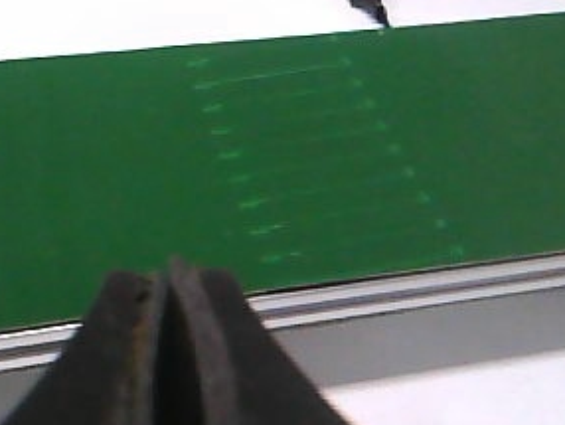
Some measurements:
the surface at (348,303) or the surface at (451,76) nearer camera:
the surface at (348,303)
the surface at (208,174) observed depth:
40.5 cm
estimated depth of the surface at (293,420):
8.5 cm
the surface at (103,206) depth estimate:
38.4 cm
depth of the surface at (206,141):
41.9 cm
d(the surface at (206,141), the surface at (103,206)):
5.9 cm
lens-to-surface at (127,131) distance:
41.5 cm
